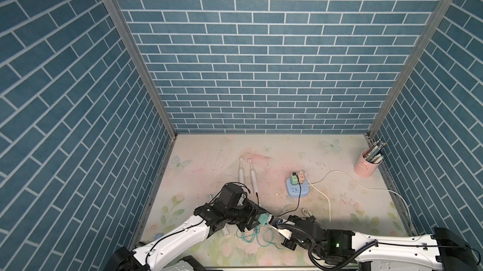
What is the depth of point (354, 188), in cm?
100.9
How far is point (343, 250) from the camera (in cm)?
54.4
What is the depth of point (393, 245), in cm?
49.0
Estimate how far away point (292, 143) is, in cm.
119.9
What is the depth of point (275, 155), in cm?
113.5
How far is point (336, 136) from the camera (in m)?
1.254
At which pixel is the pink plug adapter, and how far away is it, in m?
(301, 174), 0.961 m
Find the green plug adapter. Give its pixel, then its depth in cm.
(294, 181), 94.9 cm
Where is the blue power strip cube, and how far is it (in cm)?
(293, 190), 96.6 cm
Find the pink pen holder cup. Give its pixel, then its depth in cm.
(368, 161), 100.2 cm
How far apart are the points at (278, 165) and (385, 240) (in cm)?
64.4
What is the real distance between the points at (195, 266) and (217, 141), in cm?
70.7
